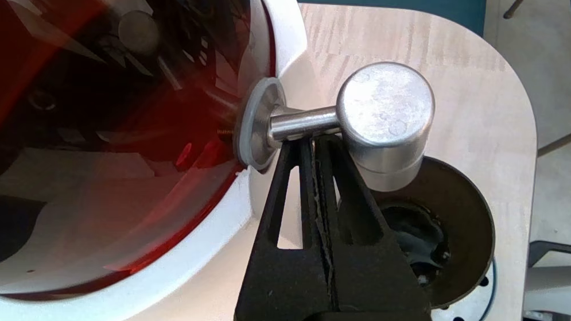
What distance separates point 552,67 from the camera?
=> 1040 mm.
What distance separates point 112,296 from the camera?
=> 125 mm.
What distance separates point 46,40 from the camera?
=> 77 mm.
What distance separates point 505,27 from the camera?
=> 1113 mm.
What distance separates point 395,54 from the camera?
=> 406 mm.
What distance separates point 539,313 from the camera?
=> 711 mm.
